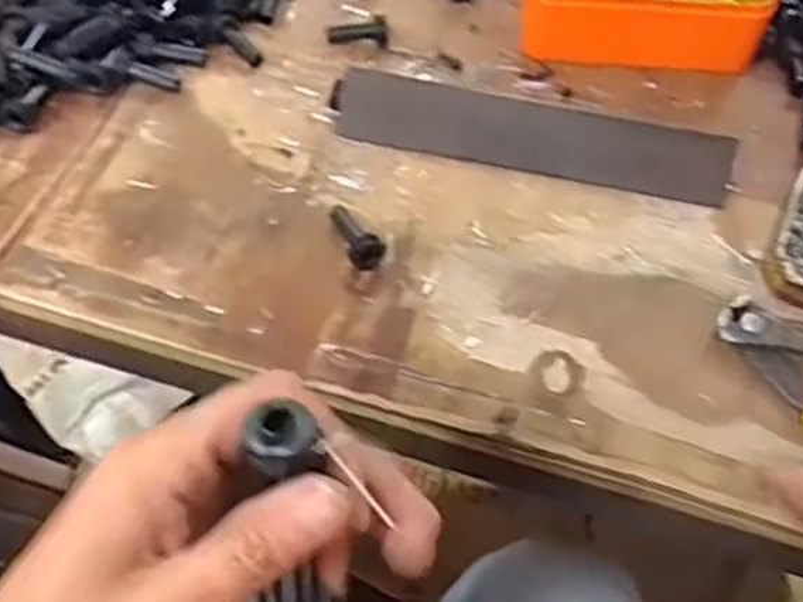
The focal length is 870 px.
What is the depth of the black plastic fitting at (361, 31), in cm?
52.7
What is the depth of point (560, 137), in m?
0.480
